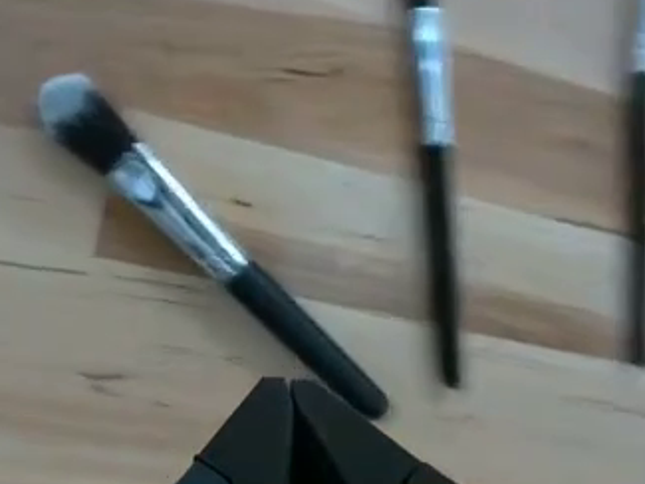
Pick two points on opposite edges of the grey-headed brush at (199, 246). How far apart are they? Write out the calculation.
Real size ~ 13.1 cm
Edges: (45, 81), (334, 390)
Size in the image = sqrt((334 - 45)**2 + (390 - 81)**2) = 423 px
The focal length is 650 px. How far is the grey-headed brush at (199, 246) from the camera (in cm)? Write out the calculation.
Depth = focal length * real size / size in the image = 650 * 13.1 / 423 = 20.1 cm
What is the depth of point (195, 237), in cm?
19.5
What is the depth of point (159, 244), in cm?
19.6
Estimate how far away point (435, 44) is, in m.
0.19
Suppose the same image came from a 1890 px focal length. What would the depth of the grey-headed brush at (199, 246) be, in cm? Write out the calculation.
Depth = focal length * real size / size in the image = 1890 * 13.1 / 423 = 58.5 cm
